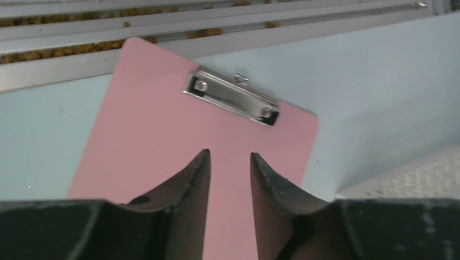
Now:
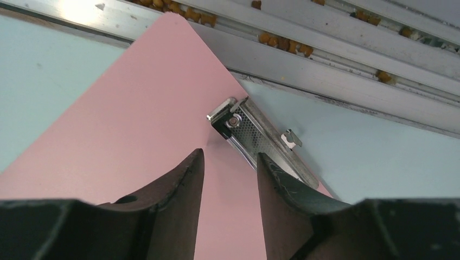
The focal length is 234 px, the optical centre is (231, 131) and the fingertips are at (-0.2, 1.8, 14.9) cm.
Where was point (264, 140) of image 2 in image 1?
[227, 88]
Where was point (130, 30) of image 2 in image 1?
[107, 67]
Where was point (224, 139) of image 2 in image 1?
[200, 98]
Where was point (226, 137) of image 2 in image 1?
[201, 96]
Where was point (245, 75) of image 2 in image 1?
[192, 56]
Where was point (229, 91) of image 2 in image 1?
[188, 68]
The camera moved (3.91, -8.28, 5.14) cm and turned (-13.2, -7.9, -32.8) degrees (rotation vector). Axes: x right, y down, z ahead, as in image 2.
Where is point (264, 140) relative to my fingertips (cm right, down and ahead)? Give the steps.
Same point in image 1: (227, 88)
Lens distortion: small
With the camera's turn undone = (227, 88) rotated by (13.2, 7.9, 32.8) degrees = (301, 45)
Parallax in y = 45 - 140 = -95 px
Pixels from centre = 45 - 131 = -86 px
Depth = (focal length * move down - pixels from centre * move ahead) / parallax = (234 * (-8.28) - (-86) * 5.14) / (-95) = (-1937.52 - (-442.04)) / (-95) = -1495.48 / (-95) = 15.7 cm
Right of the camera = (x - centre x) * depth / focal length = (264 - 231) * 15.7 / 234 = 2.2 cm
Down from the camera = (y - centre y) * depth / focal length = (140 - 131) * 15.7 / 234 = 0.6 cm
Offset = (right, down, depth) - fingertips = (2.2, 0.6, 15.7) - (-0.2, 1.8, 14.9) = (2.4, -1.2, 0.8) cm
Between the fingers? maybe
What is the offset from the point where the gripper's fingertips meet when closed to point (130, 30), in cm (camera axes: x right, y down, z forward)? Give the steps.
Same point in image 1: (107, 67)
Lens distortion: small
With the camera's turn undone = (107, 67) rotated by (13.2, 7.9, 32.8) degrees = (204, -43)
Parallax in x = 204 - 130 = 74 px
Pixels from centre = 204 - 231 = -27 px
Depth = (focal length * move right - pixels from centre * move ahead) / parallax = (234 * 3.91 - (-27) * 5.14) / 74 = (914.94 - (-138.78)) / 74 = 1053.72 / 74 = 14.2 cm
Right of the camera = (x - centre x) * depth / focal length = (130 - 231) * 14.2 / 234 = -6.1 cm
Down from the camera = (y - centre y) * depth / focal length = (30 - 131) * 14.2 / 234 = -6.1 cm
Offset = (right, down, depth) - fingertips = (-6.1, -6.1, 14.2) - (-0.2, 1.8, 14.9) = (-5.9, -7.9, -0.7) cm
Between the fingers? no
